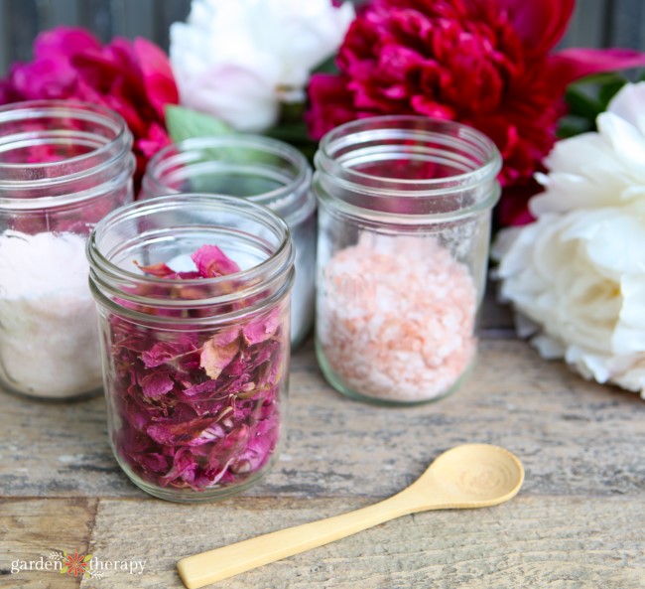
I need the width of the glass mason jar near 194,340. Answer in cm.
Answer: 6.2 centimeters
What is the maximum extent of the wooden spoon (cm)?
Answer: 12.5 centimeters
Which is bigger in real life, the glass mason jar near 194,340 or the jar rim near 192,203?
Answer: the glass mason jar
